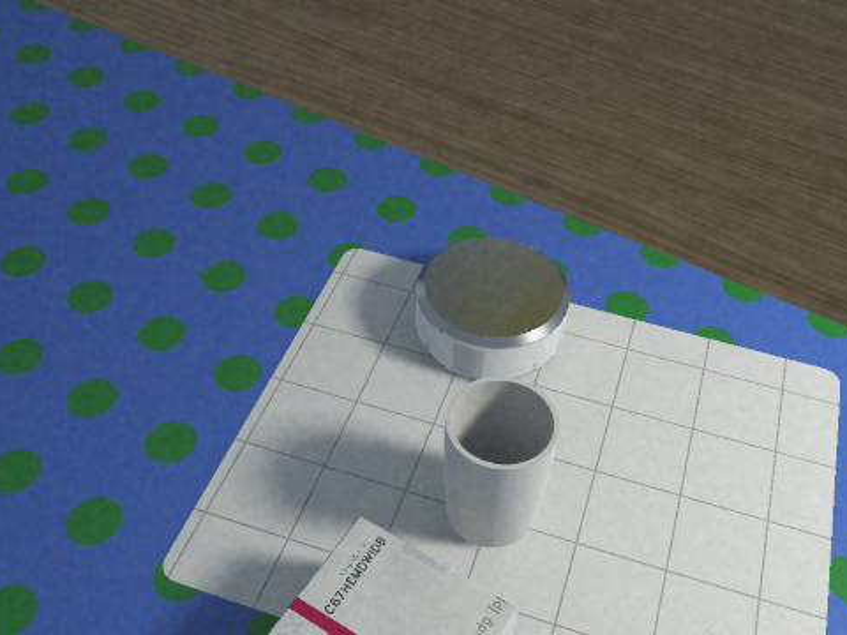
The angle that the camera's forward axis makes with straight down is 43 deg.
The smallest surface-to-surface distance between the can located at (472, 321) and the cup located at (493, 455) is 0.053 m.
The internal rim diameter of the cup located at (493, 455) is 0.045 m.
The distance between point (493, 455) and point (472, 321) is 0.075 m.
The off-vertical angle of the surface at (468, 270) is 90 deg.
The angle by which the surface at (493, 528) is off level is 86 deg.
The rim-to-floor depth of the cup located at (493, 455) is 0.070 m.
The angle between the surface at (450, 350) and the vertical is 0 deg.
